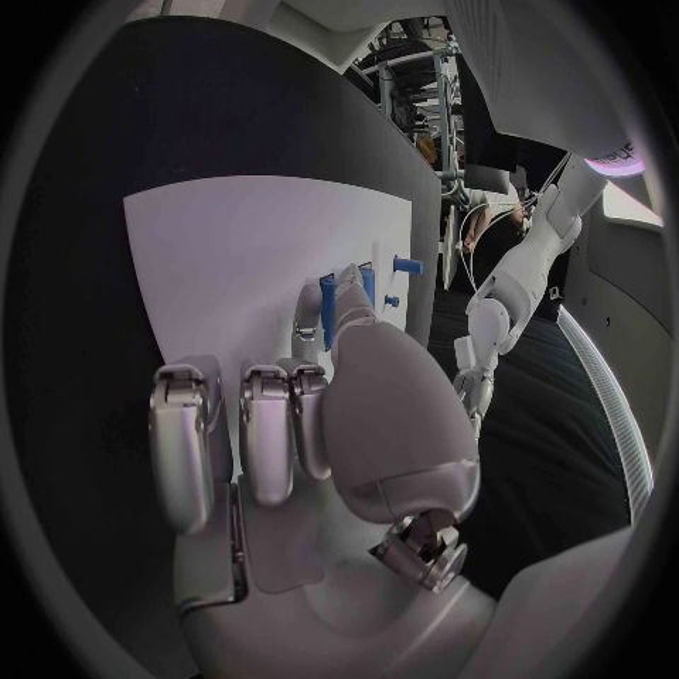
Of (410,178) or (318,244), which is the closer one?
(318,244)

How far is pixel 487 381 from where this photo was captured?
12.05 inches

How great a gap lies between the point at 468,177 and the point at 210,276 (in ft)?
5.289

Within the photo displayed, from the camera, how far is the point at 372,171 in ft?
0.654

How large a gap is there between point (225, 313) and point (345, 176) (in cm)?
15.3

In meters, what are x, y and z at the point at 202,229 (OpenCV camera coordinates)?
(-0.071, -0.047, 0.082)

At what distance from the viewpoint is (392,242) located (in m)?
0.262

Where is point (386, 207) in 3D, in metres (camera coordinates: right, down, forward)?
(0.073, -0.147, 0.236)

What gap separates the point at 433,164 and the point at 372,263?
1.703 metres

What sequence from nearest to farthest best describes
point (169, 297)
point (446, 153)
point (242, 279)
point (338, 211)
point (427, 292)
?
point (169, 297) < point (242, 279) < point (338, 211) < point (427, 292) < point (446, 153)

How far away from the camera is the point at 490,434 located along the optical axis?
30.83 inches

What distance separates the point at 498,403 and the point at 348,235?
1355mm

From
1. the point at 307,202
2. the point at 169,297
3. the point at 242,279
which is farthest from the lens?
the point at 307,202

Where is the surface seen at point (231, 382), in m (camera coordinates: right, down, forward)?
(-0.068, 0.023, 0.112)

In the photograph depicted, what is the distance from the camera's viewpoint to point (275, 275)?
12.5cm

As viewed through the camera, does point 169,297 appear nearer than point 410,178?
Yes

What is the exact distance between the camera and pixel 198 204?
0.250 ft

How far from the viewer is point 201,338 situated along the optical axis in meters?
0.092

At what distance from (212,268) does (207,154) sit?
0.053 m

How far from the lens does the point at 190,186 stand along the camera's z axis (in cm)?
7.0

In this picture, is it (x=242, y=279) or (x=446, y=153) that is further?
(x=446, y=153)

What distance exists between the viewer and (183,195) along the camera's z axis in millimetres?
69

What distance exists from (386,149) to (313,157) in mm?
164
